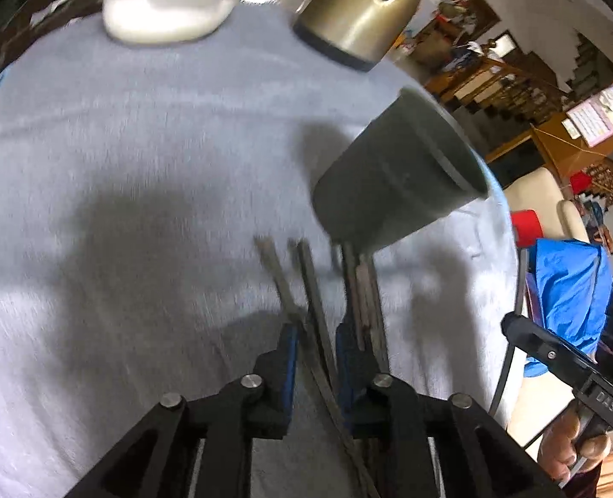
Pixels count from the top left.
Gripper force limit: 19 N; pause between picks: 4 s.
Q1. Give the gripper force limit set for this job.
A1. 19 N

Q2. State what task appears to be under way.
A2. The gripper seems to be picking up thin sticks, possibly to put them in the cup.

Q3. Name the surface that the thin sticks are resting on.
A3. They are on a table covered with a wrinkled grey cloth.

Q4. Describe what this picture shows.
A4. Black gripper fingers reach toward several thin sticks lying beside a dark grey cup on a cloth-covered table, with a cluttered room and a hand holding another black device in the background.

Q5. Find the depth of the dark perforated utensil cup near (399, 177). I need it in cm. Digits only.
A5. 12.0

